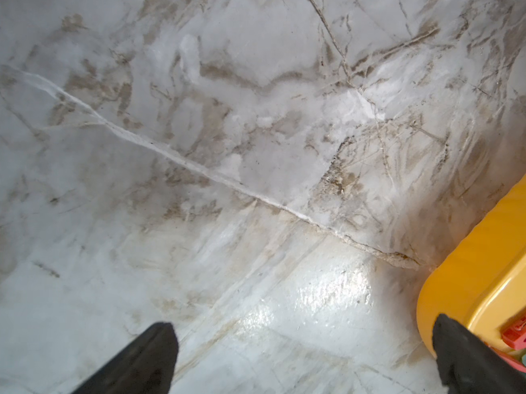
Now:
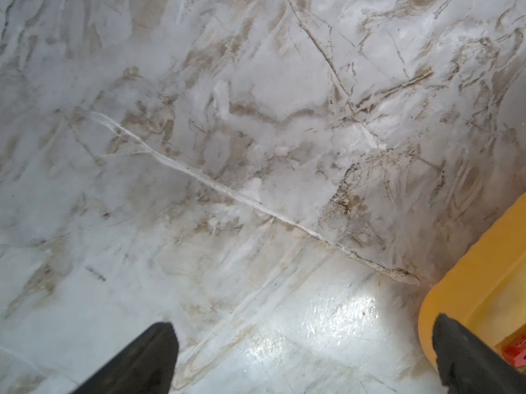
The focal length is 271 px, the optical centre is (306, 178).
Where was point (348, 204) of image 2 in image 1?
[342, 183]
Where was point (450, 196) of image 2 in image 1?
[453, 172]
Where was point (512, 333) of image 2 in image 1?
[513, 315]
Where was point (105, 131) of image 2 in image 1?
[44, 97]
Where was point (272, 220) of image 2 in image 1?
[256, 202]
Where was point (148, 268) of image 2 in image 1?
[111, 260]
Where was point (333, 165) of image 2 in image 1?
[324, 138]
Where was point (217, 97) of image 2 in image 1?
[184, 55]
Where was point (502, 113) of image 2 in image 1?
[513, 78]
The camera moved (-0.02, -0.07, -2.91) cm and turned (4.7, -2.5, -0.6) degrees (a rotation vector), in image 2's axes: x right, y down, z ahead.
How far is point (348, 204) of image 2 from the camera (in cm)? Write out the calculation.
In image 1: (342, 183)
Lens distortion: small
Without the rotation = (342, 183) rotated by (-4.7, 2.5, 0.6) degrees = (354, 206)
Disparity in x = 354 - 348 = 6 px, too small to triangulate
Depth ≈ 22.7 cm
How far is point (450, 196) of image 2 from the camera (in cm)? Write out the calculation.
In image 1: (453, 172)
Lens distortion: small
Without the rotation = (453, 172) rotated by (-4.7, 2.5, 0.6) degrees = (469, 196)
Disparity in x = 469 - 450 = 19 px
Pixels from centre = 469 - 306 = 163 px
Depth = (focal length * move right - pixels from centre * move ahead) / disparity = (271 * (-0.02) - 163 * (-2.91)) / 19 = (-5.42 - (-474.33)) / 19 = 468.91 / 19 = 24.7 cm
